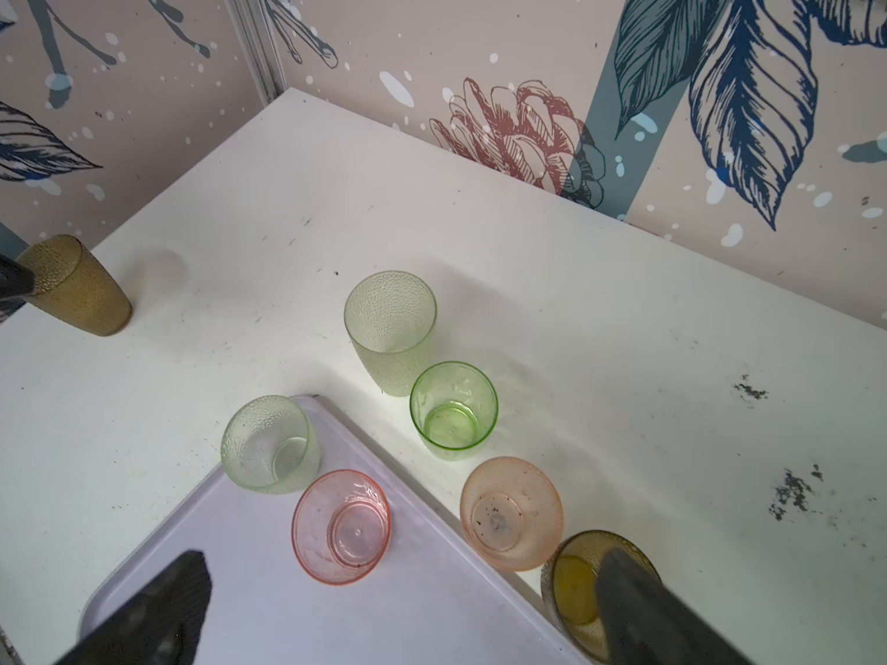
What depth would a depth sensor at the camera report for the tray @ [426, 630]?
Answer:
It's about 12.6 in away.
How far across, left or right, is the tray @ [426, 630] from the jaws?
Answer:
Estimate: 0.8 in to the right.
